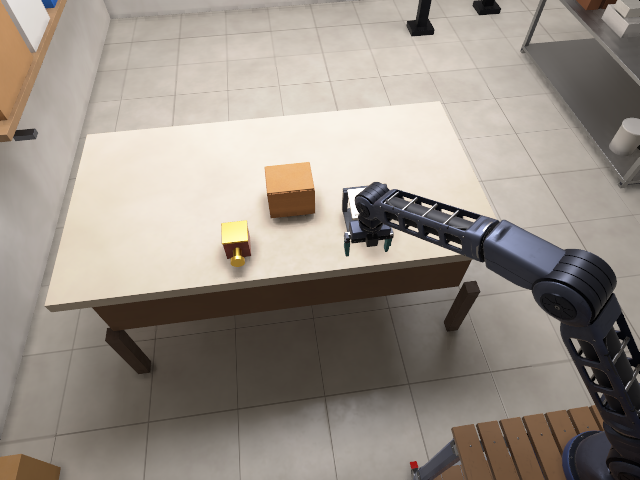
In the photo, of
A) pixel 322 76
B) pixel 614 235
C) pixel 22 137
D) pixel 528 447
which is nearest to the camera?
pixel 528 447

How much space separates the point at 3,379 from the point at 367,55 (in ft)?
11.351

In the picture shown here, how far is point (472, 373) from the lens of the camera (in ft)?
7.242

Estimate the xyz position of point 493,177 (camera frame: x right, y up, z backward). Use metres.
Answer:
(1.178, 0.424, -2.994)

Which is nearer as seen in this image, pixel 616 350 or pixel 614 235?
pixel 616 350

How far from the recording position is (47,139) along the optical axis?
277.8 cm

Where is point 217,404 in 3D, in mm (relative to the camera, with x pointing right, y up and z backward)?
(-494, -792, -2124)

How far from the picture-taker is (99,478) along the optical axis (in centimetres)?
194.0

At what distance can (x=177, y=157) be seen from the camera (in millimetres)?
1962

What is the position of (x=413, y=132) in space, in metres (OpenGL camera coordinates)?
(0.436, 0.501, -2.054)

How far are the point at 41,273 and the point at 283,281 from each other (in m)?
1.723

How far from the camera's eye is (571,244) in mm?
2666

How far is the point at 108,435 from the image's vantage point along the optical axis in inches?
80.47

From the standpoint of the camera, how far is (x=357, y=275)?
5.930ft

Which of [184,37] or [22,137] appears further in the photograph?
[184,37]

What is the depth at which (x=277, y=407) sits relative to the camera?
211.5 cm

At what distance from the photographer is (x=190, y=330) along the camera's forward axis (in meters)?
2.349

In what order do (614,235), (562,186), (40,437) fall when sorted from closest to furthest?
(40,437)
(614,235)
(562,186)

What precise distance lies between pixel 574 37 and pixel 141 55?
389.1 cm

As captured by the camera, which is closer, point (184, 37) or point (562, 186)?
point (562, 186)

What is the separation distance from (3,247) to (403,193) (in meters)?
2.129

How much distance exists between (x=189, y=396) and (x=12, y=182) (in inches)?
58.51

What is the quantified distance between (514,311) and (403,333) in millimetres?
633
